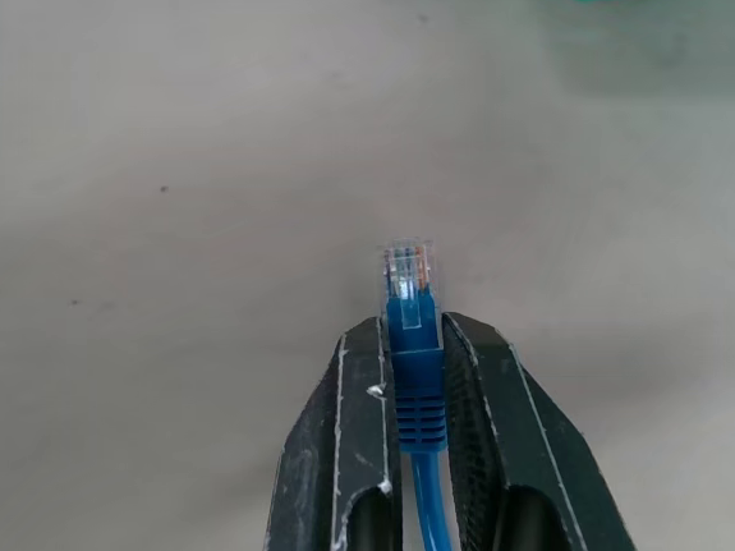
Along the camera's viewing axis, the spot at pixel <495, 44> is 117 millimetres out.
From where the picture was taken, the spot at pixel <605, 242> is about 114 millimetres away.
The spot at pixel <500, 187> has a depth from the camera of 113 millimetres.
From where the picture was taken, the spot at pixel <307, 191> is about 108 millimetres away.
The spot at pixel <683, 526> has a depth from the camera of 105 millimetres.
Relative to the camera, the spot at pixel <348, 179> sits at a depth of 110 millimetres.
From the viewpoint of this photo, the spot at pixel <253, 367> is 103 millimetres away.
